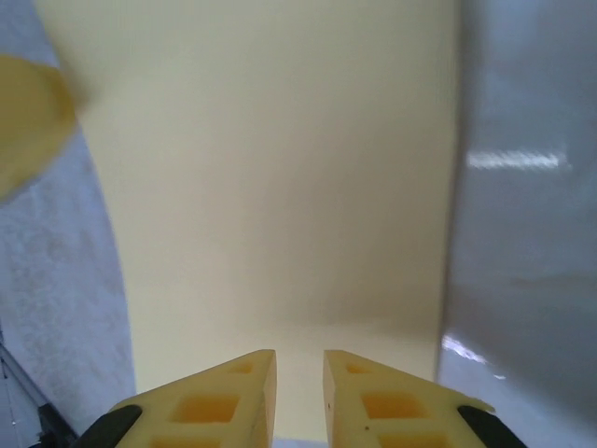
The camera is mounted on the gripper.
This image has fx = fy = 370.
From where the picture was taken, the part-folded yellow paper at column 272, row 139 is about 0.131 m away.
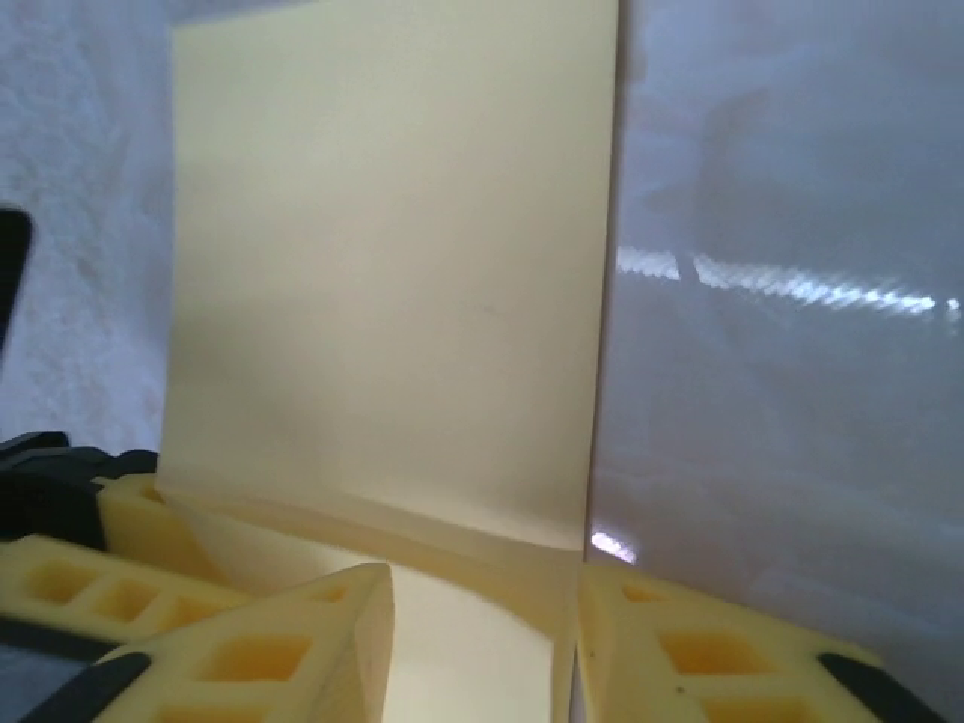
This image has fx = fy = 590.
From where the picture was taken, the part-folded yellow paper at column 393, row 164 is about 0.122 m away.
